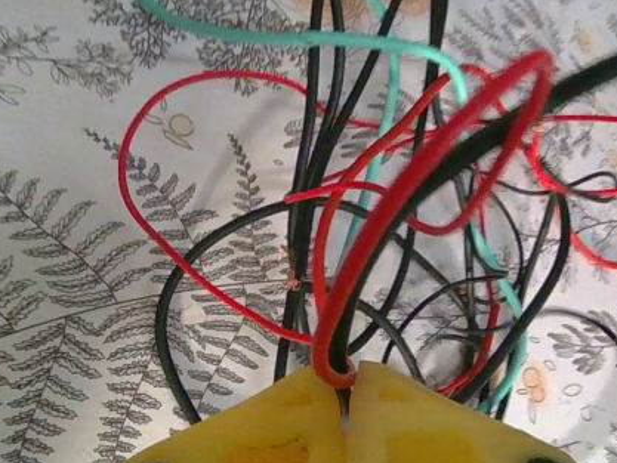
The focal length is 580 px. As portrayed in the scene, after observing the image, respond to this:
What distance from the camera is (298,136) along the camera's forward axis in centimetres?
19.8

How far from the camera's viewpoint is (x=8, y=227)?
15.1 cm

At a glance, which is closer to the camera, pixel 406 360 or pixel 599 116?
pixel 406 360

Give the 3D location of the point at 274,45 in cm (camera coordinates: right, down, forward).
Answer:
(-1.2, -6.6, 20.1)

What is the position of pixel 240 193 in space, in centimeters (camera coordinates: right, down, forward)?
(-2.1, -1.2, 18.3)

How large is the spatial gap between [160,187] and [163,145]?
1.3 cm

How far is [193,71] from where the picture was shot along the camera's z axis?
0.185 metres

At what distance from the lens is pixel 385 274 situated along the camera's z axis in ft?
0.660

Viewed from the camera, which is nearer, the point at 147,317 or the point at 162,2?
the point at 147,317

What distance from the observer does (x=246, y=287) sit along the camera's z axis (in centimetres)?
17.7

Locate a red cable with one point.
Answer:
[542,65]

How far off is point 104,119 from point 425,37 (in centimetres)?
13.9

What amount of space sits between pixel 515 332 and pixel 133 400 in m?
0.124

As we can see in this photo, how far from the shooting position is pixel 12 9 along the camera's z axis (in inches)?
6.41

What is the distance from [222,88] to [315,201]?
0.050 metres

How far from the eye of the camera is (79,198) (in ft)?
0.527

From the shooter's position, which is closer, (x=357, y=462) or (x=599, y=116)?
(x=357, y=462)

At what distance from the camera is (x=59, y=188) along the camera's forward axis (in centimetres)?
15.9
